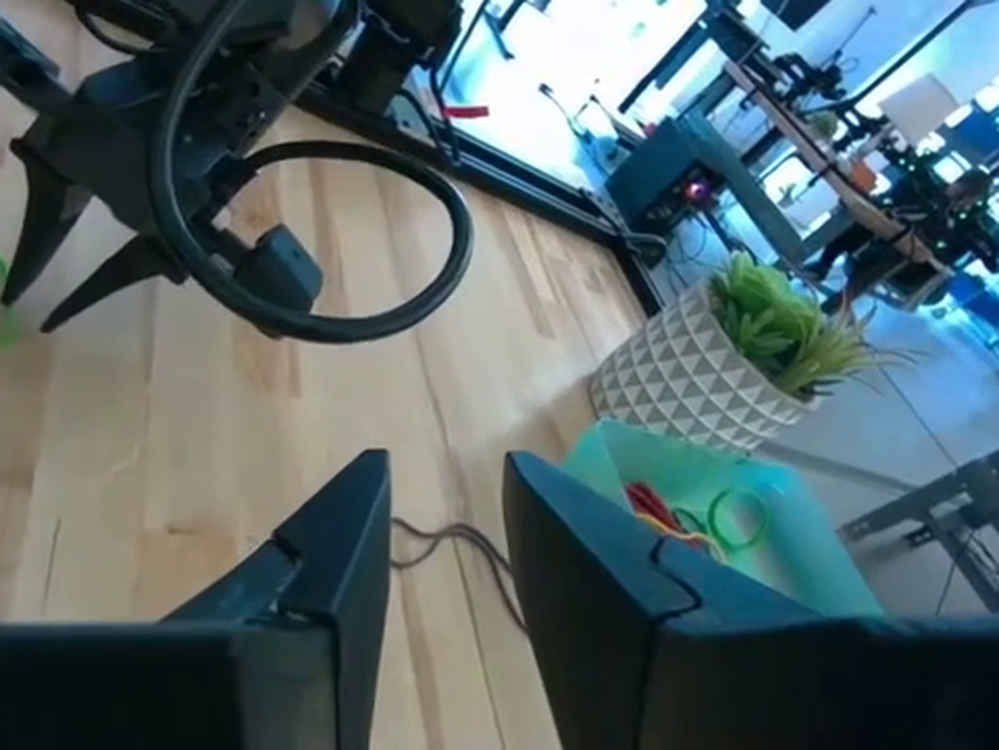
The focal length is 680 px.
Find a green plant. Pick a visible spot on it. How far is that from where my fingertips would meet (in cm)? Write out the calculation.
Where the fingertips would meet: pixel (464, 487), depth ≈ 10.9 cm
Green plant: pixel (806, 346), depth ≈ 48.1 cm
Ahead = object depth − fingertip depth = 48.1 − 10.9 = 37.2 cm
Right of the fingertips ≈ 28.0 cm
Down from the fingertips ≈ -3.6 cm
Distance = √(ahead² + right² + down²) = √(37.2² + 28.0² + (-3.6)²) = 46.7 cm
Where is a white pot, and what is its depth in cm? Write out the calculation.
Position in the image: (677, 384)
Edges: (636, 334), (742, 448)
Span in pixels = √((742 − 636)² + (448 − 334)²) = 156 px
True span ≈ 11.6 cm
Depth = focal length × true span ÷ span in pixels = 680 × 11.6 ÷ 156 = 50.6 cm
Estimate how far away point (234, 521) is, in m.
0.322
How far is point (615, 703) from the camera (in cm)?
6.8
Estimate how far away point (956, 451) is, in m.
3.670
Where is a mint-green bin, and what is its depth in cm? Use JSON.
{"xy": [798, 559], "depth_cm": 54.6}
